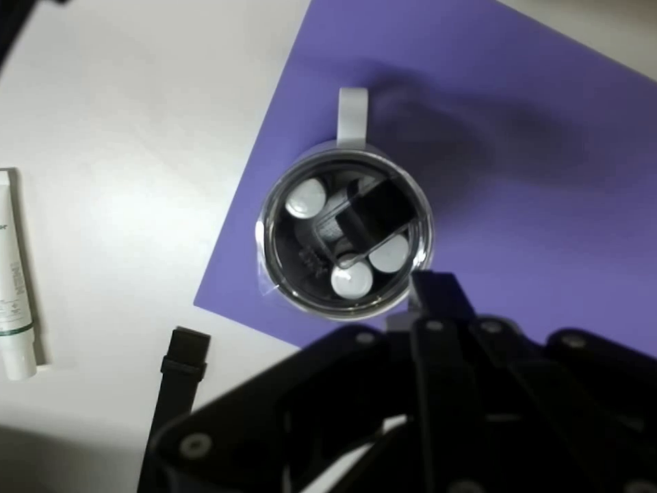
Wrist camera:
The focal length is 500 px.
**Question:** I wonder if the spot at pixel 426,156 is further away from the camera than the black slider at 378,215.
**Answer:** Yes.

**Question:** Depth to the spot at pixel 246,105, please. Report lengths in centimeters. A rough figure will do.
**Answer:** ~32 cm.

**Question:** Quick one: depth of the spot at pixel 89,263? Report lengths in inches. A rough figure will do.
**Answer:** ~14 in.

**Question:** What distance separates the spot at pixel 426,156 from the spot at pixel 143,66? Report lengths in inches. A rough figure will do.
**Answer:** ~7 in.

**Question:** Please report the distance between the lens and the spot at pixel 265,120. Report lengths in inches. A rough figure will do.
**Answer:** ~13 in.

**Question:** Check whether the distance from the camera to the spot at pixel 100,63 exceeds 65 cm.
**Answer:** No.

